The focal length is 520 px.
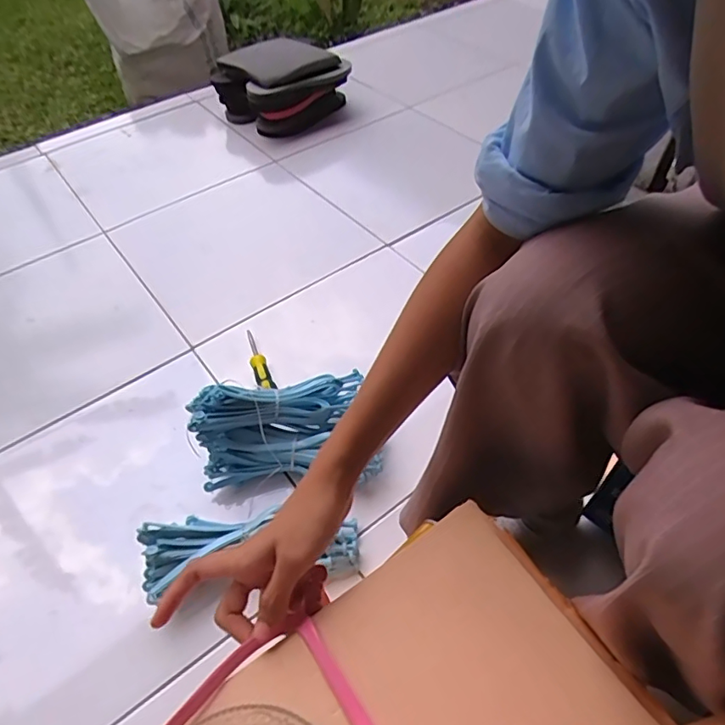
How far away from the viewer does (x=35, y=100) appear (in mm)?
1856

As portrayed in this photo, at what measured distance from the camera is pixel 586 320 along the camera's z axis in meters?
0.279

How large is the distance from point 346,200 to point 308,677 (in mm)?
1118

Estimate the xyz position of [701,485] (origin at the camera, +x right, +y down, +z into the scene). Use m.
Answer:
(0.139, 0.050, 0.214)

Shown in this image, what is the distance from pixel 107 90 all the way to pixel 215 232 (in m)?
1.285

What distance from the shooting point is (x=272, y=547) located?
33.7cm

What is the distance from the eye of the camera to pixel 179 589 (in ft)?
1.119

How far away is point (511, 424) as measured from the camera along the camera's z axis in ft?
1.151

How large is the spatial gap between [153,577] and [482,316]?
1.489 ft

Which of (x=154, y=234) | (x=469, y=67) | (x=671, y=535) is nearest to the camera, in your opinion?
(x=671, y=535)

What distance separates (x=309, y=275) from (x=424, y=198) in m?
0.369

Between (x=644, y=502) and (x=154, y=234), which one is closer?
(x=644, y=502)

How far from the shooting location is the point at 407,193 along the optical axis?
1358 millimetres

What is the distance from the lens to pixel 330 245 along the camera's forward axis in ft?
4.643

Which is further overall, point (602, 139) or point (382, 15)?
point (382, 15)

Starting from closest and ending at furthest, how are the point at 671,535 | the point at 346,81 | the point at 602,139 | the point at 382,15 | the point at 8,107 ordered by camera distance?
the point at 671,535, the point at 602,139, the point at 346,81, the point at 8,107, the point at 382,15

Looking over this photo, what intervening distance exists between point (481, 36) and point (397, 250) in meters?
1.023

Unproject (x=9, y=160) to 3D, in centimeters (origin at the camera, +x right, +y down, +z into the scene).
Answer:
(-77.5, -44.5, 114.6)

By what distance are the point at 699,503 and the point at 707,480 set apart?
0.033 ft

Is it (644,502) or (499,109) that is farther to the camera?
(499,109)

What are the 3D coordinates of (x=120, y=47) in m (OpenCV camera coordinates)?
(-0.620, -0.809, 1.339)

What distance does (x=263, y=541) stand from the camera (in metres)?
0.340

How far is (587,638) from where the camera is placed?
12.84 inches
